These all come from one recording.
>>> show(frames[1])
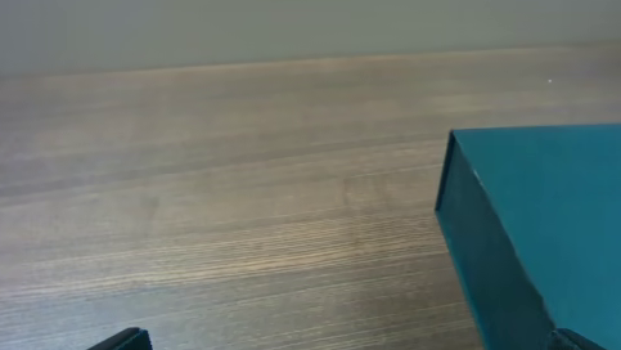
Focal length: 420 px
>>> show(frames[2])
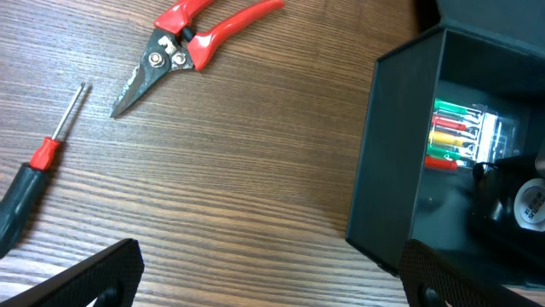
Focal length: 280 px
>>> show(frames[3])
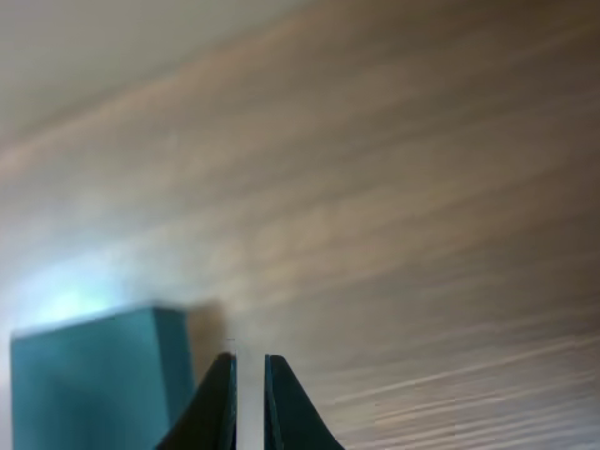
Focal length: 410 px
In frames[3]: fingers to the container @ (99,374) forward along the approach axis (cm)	26.3
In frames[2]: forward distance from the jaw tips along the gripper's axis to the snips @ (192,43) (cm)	16.8
